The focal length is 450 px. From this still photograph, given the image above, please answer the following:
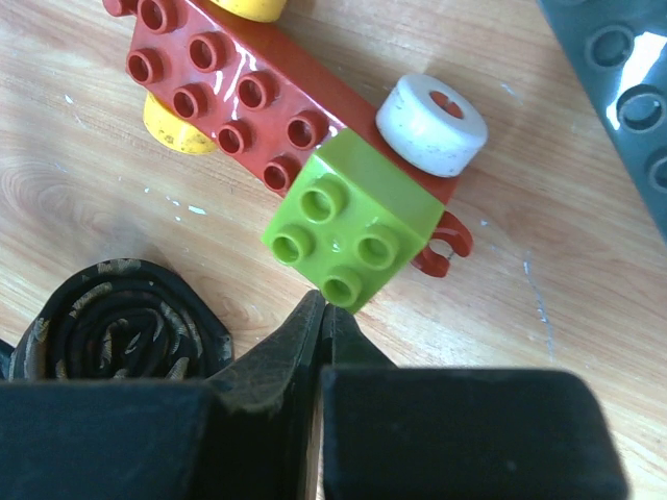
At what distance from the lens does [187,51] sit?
11.2 centimetres

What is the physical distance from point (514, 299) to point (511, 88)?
0.07 meters

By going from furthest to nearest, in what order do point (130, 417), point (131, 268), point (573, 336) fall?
point (131, 268) > point (573, 336) > point (130, 417)

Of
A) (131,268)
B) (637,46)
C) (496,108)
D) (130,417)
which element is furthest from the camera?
(131,268)

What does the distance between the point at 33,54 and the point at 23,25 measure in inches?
0.42

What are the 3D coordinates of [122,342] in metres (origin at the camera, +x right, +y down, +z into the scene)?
(-0.096, 0.042, 0.204)

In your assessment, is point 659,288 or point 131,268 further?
point 131,268

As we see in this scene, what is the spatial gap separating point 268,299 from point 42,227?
0.14 meters

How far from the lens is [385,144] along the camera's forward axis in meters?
0.11

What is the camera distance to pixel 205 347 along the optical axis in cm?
20.8

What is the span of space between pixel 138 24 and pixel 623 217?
141mm

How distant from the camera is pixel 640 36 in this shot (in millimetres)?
91

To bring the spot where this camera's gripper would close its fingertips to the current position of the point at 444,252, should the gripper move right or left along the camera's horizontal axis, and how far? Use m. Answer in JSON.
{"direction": "right", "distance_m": 0.040}

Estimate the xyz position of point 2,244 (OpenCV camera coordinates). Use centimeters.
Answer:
(-20.2, -0.3, 27.5)

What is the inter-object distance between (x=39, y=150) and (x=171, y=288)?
9.2 cm

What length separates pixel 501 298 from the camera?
15.0cm

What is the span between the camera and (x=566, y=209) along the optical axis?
0.13m

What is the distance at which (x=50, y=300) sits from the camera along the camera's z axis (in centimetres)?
18.2

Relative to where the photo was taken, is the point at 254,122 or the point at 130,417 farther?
the point at 254,122

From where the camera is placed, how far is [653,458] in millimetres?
158

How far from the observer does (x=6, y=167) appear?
0.23 metres

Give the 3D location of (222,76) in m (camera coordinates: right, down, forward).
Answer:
(-0.029, -0.045, 0.117)

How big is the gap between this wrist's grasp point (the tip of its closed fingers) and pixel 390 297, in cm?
3.1

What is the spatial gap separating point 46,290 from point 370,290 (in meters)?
0.26

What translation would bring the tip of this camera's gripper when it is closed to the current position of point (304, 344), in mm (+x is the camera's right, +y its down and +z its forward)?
(-4, 4, -50)

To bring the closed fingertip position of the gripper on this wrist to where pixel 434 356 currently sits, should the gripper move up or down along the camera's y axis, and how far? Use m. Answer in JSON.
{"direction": "down", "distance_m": 0.025}

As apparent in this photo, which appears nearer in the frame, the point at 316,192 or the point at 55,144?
the point at 316,192
